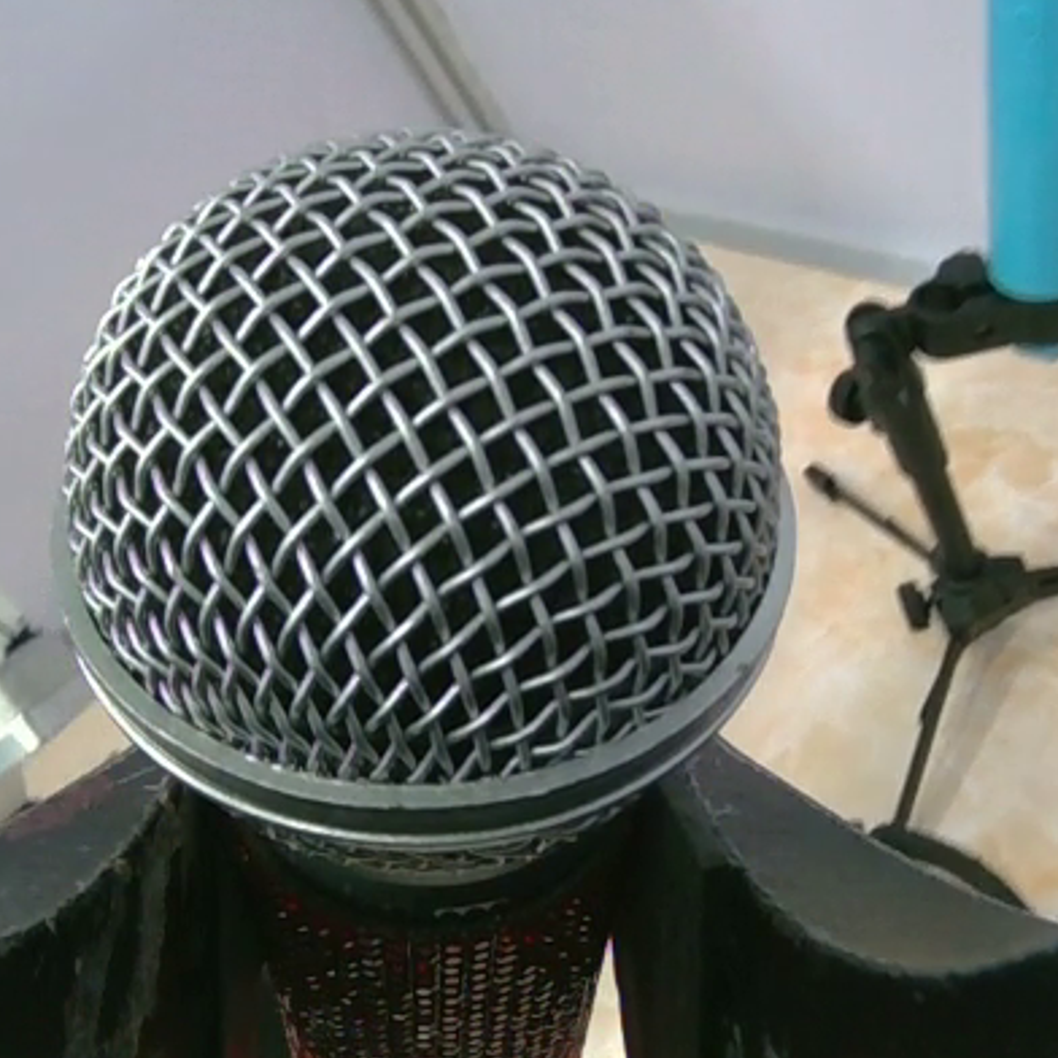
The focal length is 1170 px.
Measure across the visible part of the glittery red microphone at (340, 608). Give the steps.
Actual size ≈ 4.7 cm
Opposite edges: (64, 491), (685, 755)
Size in pixels = √((685 - 64)² + (755 - 491)²) = 675 px
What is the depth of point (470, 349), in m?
0.073
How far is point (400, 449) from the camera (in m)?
0.072
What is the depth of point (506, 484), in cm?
7.2
